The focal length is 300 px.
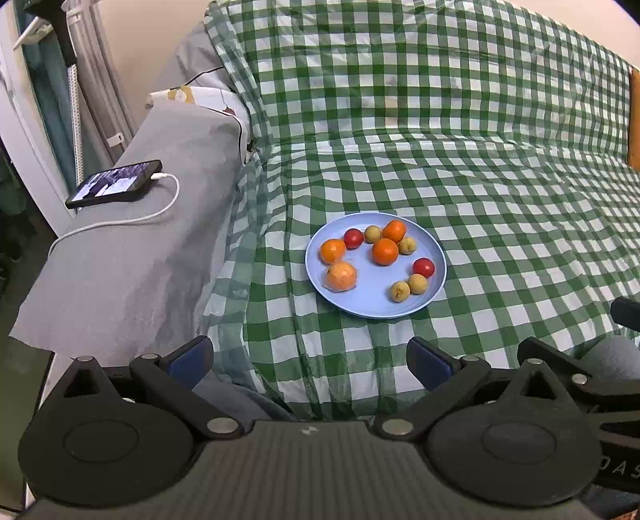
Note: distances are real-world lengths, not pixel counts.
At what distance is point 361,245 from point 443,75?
1.758 ft

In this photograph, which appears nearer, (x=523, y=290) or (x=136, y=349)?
(x=136, y=349)

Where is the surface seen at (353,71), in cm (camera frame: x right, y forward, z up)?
(9.7, 59.3, 46.4)

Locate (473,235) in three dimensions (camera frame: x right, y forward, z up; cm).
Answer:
(27.1, 44.8, 5.3)

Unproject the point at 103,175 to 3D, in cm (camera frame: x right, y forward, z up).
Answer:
(-30.9, 34.8, 13.7)

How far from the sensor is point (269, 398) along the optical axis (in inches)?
11.93

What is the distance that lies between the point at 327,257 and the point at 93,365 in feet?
1.15

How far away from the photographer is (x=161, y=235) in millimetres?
312

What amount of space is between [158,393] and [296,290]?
0.33 m

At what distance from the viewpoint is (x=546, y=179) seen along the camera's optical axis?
1.736 feet

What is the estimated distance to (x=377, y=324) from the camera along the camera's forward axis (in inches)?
13.97

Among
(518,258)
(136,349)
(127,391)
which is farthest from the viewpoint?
(518,258)

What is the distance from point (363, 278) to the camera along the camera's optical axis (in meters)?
0.41

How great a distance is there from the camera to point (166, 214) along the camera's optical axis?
32.7 centimetres

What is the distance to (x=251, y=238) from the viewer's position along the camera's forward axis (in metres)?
0.44

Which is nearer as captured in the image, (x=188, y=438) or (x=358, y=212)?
(x=188, y=438)

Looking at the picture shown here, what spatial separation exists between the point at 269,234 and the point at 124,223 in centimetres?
21.9

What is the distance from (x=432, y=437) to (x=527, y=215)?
1.958 ft

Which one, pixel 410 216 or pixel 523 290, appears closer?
pixel 523 290

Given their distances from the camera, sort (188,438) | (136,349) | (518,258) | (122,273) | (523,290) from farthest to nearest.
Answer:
(518,258), (523,290), (122,273), (136,349), (188,438)

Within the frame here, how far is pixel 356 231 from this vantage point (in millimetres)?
438

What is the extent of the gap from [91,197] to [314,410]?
38.8 cm

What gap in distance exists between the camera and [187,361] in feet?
0.36
